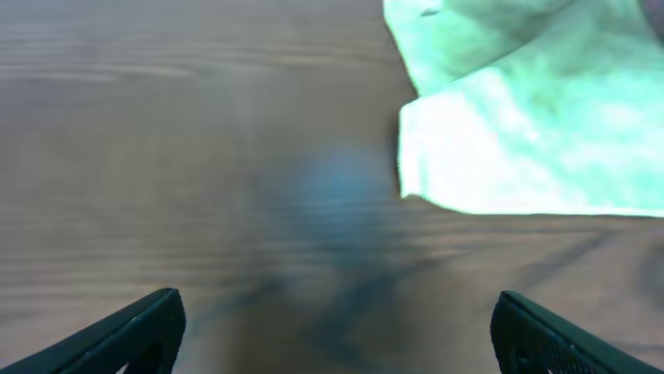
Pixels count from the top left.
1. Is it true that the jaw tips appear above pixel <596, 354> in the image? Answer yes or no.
Yes.
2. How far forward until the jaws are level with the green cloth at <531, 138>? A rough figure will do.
19 centimetres in the pointing direction.
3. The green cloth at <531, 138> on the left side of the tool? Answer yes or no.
no
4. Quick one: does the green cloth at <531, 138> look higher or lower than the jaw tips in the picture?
The green cloth at <531, 138> is higher in the picture.
